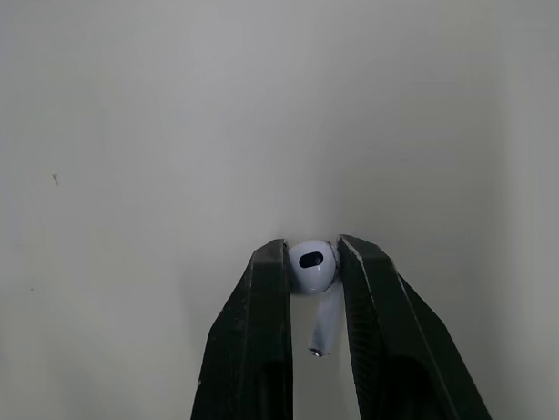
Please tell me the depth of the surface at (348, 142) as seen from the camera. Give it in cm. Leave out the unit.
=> 9.9
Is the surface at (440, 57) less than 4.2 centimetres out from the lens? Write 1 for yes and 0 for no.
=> 0
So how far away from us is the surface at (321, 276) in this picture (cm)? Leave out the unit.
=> 9.4
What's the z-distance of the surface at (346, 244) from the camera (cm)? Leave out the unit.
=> 9.1
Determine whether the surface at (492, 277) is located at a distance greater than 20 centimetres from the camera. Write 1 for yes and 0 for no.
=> 0
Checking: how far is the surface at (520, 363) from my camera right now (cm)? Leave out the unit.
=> 10.3
